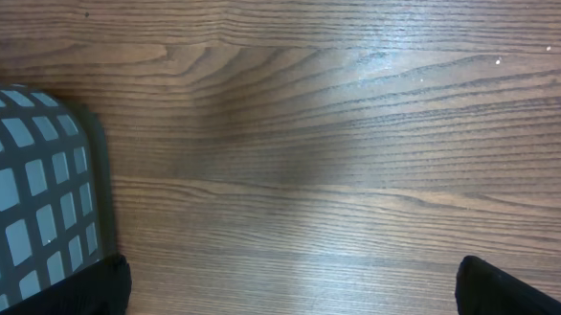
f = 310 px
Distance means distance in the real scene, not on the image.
Please determine how far apart the point at (370, 141) and the point at (3, 7) are.
=> 34.0 cm
I want to know how far the point at (369, 191) is from the camera.
=> 28.5 cm
From the camera, how far is the point at (283, 131)?
=> 27.9 cm
